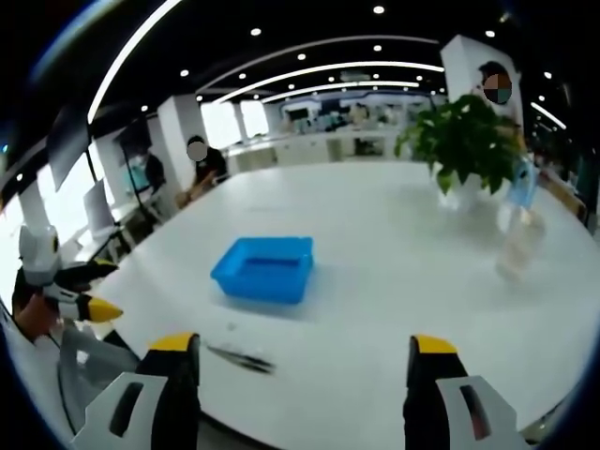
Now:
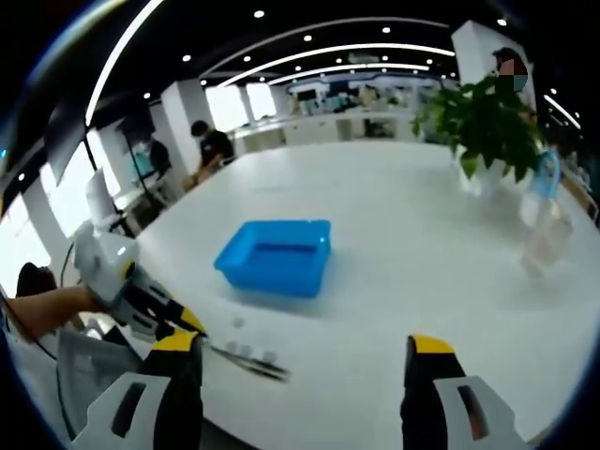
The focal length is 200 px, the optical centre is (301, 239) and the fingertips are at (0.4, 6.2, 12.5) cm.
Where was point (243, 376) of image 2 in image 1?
[237, 372]
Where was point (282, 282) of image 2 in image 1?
[271, 290]
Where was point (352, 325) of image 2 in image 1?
[333, 327]
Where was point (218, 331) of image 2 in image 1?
[213, 334]
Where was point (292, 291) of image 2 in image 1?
[279, 298]
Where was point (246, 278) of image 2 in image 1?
[239, 288]
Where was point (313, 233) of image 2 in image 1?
[298, 249]
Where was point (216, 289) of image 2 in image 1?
[211, 297]
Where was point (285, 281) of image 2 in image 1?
[274, 289]
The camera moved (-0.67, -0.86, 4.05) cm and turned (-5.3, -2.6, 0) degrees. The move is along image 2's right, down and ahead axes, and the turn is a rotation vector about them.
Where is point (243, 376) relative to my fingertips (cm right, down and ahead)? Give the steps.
Same point in image 1: (237, 372)
Lens distortion: noticeable, but triangulation still works here
Without the rotation = (237, 372) rotated by (5.3, 2.6, 0) degrees = (250, 345)
Shift in y = 345 - 376 = -31 px
Pixels from centre = 345 - 239 = 106 px
Depth = (focal length * move down - pixels from centre * move ahead) / shift = (200 * (-0.86) - 106 * 4.05) / (-31) = (-172 - 429.3) / (-31) = -601.3 / (-31) = 19.4 cm
Right of the camera: about -7.1 cm
Down from the camera: about 16.6 cm
From the fingertips = (right, down, depth) - fingertips = (-7.1, 16.6, 19.4) - (0.4, 6.2, 12.5) = (-7.5, 10.4, 6.9) cm
Between the fingers? no
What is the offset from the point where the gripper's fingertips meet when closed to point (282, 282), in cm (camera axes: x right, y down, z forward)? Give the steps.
Same point in image 1: (271, 290)
Lens distortion: too large to triangulate
Estimated depth: about 27.5 cm
Right of the camera = (x - centre x) * depth / focal length = (282 - 301) * 27.5 / 200 = -2.6 cm
Down from the camera = (y - centre y) * depth / focal length = (282 - 239) * 27.5 / 200 = 5.9 cm
From the fingertips = (right, down, depth) - fingertips = (-2.6, 5.9, 27.5) - (0.4, 6.2, 12.5) = (-3.0, -0.3, 15.0) cm
Between the fingers? no
